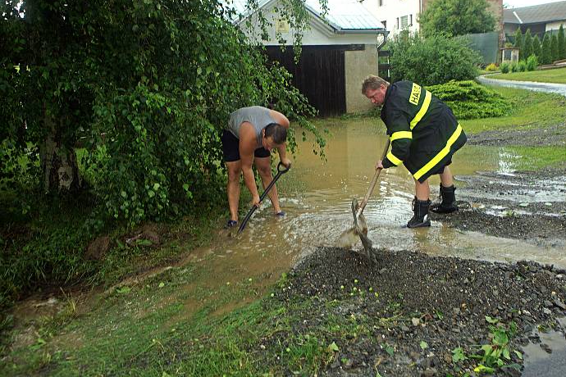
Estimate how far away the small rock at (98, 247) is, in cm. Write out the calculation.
Endpoints: (106, 235), (90, 259)
Real size ≈ 29.0 cm
Size in pixels = √((106 - 90)² + (259 - 235)²) = 29 px
Focal length ≈ 510 px
Distance from the camera = focal length · real size / size in pixels = 510 · 29.0 / 29 = 510.0 cm
